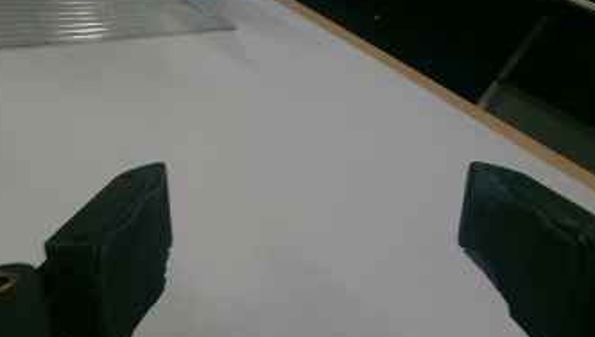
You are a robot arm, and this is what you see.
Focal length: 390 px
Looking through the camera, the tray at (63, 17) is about 310 millimetres away.
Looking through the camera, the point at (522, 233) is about 76 millimetres away.
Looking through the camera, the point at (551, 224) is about 70 millimetres away.
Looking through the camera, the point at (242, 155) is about 252 millimetres away.
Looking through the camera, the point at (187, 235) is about 191 millimetres away.
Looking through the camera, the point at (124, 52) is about 301 millimetres away.
